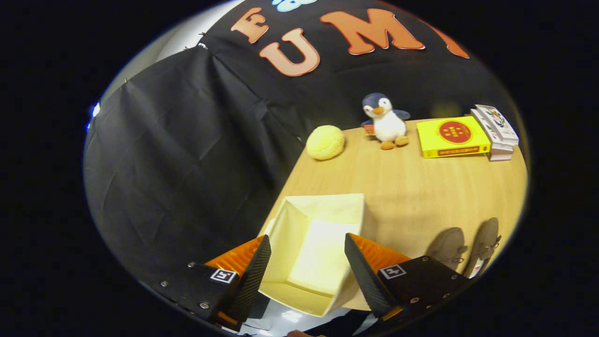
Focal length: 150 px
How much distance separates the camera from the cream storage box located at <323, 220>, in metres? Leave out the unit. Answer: 0.434
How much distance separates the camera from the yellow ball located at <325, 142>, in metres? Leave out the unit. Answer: 0.601
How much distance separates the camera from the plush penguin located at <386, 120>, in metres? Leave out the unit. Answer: 0.472
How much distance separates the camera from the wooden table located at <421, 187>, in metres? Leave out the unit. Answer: 0.354
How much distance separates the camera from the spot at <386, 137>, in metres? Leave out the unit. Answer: 0.504
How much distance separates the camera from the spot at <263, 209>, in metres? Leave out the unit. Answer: 1.017
